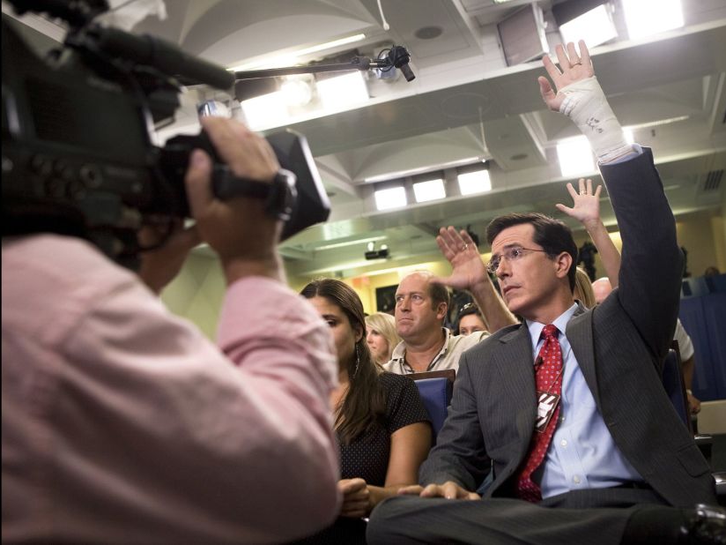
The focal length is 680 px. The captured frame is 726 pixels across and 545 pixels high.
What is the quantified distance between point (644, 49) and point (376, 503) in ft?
11.2

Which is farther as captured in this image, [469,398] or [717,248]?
[717,248]

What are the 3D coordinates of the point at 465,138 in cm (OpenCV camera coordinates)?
(103, -135, 673)

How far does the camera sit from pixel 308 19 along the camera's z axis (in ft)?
13.9

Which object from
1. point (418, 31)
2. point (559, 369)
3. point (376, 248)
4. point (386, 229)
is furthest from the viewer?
point (376, 248)

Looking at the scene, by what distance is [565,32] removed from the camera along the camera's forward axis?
4.01 metres

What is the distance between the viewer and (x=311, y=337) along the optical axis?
2.35 ft

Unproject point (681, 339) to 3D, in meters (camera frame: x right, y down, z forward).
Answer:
(1.73, 0.36, 3.56)

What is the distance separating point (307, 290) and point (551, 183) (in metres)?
5.18

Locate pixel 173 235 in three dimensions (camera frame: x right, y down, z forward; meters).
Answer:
(-0.22, -0.04, 0.81)

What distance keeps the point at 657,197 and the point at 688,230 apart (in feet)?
36.3

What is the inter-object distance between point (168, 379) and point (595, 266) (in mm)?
11645

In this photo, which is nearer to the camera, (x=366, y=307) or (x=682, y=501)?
(x=682, y=501)

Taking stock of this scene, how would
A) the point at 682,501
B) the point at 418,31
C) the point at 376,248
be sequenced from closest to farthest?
the point at 682,501, the point at 418,31, the point at 376,248

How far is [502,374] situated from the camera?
185 cm

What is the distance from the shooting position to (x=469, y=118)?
5.09 metres

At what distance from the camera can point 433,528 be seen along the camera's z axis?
1445mm

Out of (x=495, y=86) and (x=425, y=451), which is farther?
(x=495, y=86)

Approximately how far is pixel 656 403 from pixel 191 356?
1353mm

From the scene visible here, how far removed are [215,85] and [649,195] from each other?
3.61 ft

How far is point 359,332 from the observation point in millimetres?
2296

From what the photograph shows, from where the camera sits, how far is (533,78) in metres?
4.33

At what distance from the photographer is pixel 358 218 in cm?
805
